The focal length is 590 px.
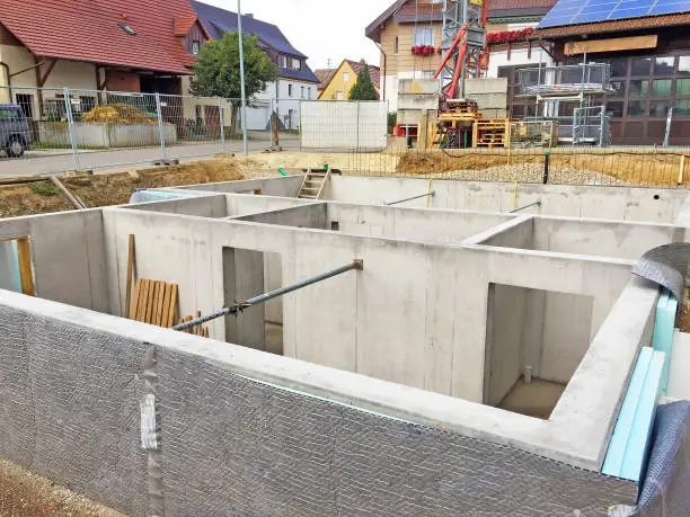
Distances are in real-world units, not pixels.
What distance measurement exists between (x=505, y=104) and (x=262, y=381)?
85.4ft

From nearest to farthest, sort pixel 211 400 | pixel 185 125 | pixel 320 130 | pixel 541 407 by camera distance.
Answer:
pixel 211 400 < pixel 541 407 < pixel 185 125 < pixel 320 130

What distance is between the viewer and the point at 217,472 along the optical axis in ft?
12.2

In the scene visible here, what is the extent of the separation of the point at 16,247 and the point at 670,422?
11.1 metres

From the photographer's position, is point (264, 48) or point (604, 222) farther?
point (264, 48)

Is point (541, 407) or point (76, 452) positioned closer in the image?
point (76, 452)

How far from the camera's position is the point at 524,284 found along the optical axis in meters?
7.93

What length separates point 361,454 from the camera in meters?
3.10

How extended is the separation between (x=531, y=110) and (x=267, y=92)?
30611mm

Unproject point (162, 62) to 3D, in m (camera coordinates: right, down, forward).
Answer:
(-11.13, -11.99, 35.81)

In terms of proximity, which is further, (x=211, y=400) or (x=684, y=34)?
(x=684, y=34)

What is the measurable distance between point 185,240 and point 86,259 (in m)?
2.56

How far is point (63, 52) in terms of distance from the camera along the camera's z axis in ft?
95.3

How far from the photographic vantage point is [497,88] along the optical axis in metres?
26.6

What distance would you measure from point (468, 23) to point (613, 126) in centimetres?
784

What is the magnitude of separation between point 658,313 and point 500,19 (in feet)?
108

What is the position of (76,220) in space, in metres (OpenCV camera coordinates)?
(-5.27, -0.75, 11.49)

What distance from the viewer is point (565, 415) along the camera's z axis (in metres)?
3.03

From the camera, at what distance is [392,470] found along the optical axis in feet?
9.95

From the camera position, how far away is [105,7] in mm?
36031

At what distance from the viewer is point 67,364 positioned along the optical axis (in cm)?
433

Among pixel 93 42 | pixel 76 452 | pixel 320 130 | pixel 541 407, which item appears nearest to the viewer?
pixel 76 452

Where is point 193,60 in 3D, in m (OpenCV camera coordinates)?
(-10.19, -13.33, 39.38)
